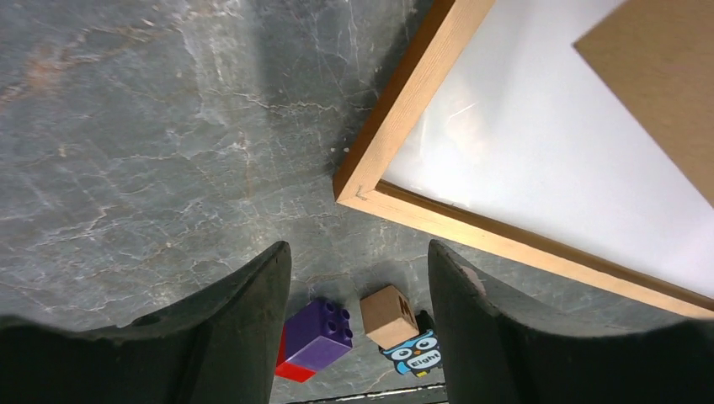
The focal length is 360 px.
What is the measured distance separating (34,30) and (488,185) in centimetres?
22.9

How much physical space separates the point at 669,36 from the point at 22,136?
245mm

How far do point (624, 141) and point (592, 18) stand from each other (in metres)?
0.09

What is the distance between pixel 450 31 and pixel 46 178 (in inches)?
8.01

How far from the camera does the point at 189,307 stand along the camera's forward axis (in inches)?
3.22

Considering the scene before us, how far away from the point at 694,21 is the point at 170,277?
0.882 ft

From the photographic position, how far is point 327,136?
0.19 m

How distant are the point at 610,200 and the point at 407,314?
163 millimetres

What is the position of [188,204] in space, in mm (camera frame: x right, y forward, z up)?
(-97, 201, 0)

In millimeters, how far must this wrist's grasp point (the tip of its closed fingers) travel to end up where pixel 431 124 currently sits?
79

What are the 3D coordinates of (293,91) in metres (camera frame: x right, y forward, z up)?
(-0.033, 0.170, 0.053)

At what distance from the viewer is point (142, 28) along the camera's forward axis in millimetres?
145

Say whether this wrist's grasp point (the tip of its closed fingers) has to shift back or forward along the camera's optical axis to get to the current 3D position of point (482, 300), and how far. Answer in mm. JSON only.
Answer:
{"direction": "back", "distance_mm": 64}

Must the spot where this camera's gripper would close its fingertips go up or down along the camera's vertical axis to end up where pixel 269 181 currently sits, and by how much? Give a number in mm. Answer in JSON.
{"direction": "up", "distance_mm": 31}

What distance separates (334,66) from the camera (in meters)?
0.17

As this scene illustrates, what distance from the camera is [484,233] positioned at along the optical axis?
8.83 inches

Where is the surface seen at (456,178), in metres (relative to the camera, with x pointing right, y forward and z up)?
(0.056, 0.216, 0.015)

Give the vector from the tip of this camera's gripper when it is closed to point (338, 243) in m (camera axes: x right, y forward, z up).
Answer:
(-0.014, 0.088, -0.008)

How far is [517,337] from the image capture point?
2.48 inches

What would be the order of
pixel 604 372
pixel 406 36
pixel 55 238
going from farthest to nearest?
pixel 55 238 → pixel 406 36 → pixel 604 372

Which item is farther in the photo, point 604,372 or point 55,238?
point 55,238

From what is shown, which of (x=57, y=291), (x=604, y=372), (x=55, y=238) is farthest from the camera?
(x=57, y=291)

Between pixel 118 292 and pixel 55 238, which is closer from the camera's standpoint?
pixel 55 238

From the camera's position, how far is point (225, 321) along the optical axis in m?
0.08

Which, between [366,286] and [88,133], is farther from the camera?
[366,286]

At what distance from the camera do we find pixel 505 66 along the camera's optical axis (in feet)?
0.58

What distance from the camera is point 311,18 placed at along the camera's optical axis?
6.00 inches
